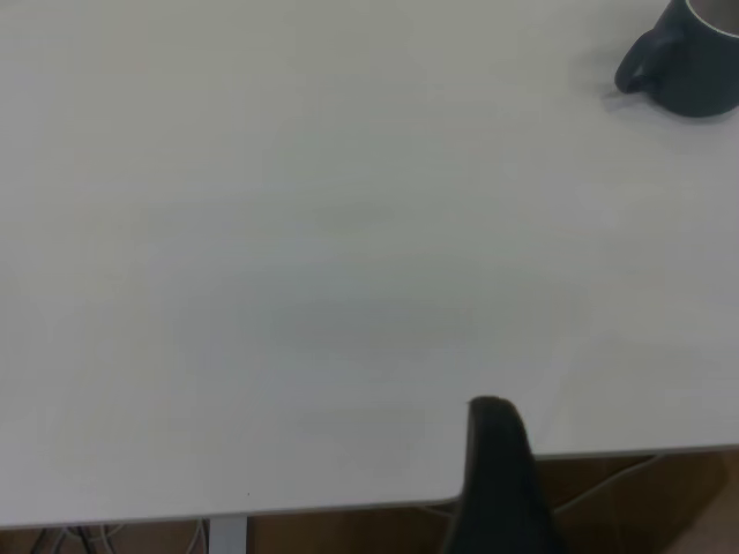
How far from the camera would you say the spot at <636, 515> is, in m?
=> ~1.272 m.
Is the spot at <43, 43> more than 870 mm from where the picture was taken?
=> No.
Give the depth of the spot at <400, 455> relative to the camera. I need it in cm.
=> ~45.7 cm.
